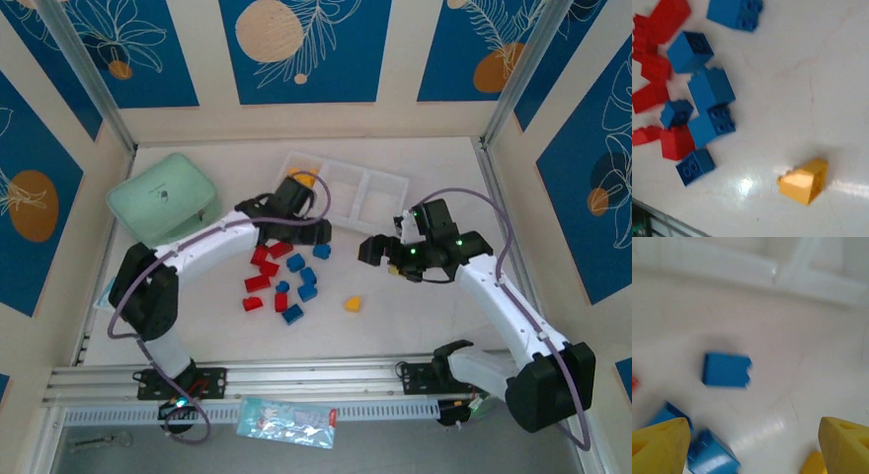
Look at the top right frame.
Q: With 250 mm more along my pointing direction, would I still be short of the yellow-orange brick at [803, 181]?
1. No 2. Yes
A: 1
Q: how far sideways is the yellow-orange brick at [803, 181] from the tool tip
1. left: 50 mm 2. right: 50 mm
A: 2
